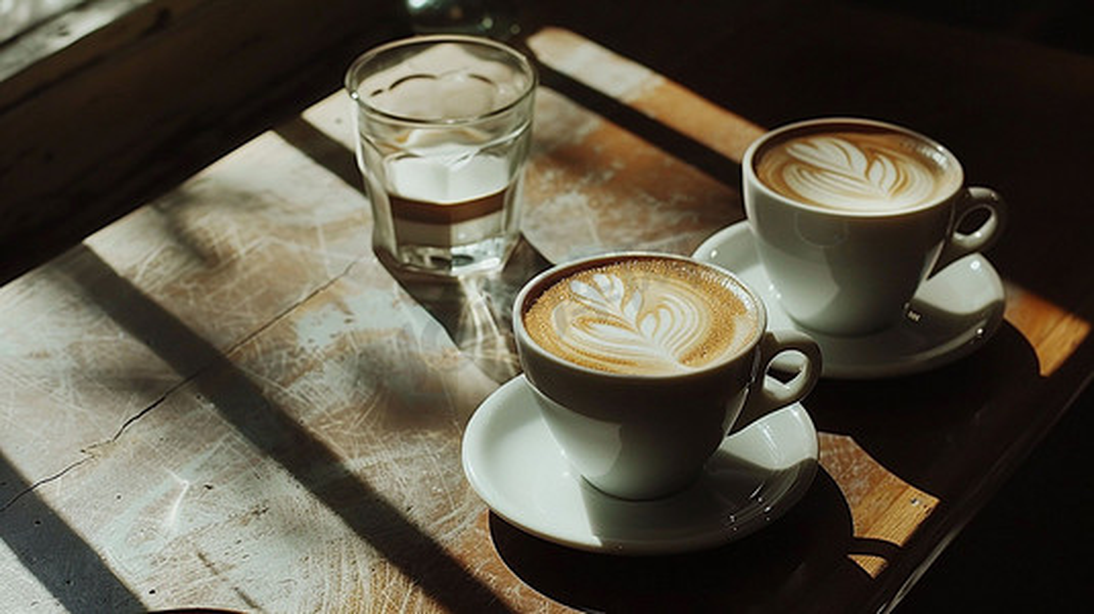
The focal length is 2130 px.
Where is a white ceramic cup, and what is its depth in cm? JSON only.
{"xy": [657, 406], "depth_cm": 77.9}
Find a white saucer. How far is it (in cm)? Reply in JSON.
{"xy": [618, 522], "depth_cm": 80.8}
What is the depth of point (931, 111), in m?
1.147
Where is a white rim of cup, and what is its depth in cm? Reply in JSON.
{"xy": [616, 258], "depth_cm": 85.2}
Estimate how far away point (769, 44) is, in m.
1.228
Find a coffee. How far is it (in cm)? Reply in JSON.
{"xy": [645, 316], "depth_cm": 81.9}
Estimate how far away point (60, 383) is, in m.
0.915
